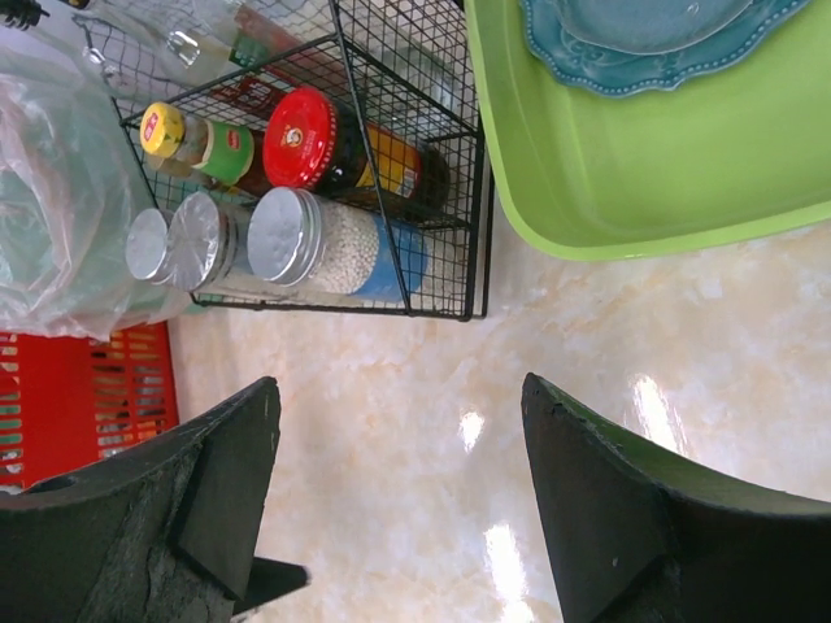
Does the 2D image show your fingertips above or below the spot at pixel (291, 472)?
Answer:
Above
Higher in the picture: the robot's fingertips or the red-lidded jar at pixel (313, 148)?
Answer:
The red-lidded jar at pixel (313, 148)
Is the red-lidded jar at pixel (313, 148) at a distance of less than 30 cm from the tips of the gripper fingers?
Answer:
Yes
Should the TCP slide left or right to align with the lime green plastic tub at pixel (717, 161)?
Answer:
Right
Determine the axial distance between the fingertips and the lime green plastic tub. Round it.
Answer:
20 cm
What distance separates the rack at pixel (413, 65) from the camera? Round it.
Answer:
38 cm
